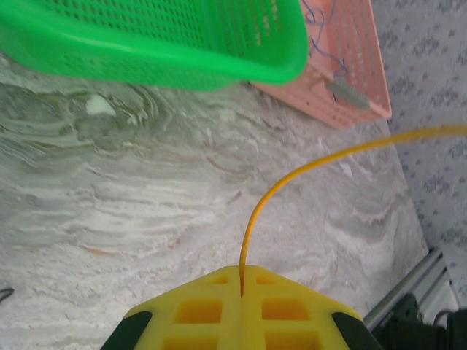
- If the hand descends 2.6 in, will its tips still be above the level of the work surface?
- Yes
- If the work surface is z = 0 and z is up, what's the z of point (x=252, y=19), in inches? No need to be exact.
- Roughly 2 in
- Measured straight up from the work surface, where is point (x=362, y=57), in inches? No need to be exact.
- Roughly 2 in
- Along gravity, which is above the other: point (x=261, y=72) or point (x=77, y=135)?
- Point (x=261, y=72)
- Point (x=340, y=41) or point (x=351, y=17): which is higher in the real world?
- Point (x=351, y=17)
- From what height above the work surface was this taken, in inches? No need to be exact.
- Roughly 9 in
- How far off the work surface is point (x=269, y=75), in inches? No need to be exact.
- Roughly 4 in
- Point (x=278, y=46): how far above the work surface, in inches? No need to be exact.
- Roughly 3 in
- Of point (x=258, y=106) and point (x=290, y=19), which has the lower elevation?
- Point (x=258, y=106)
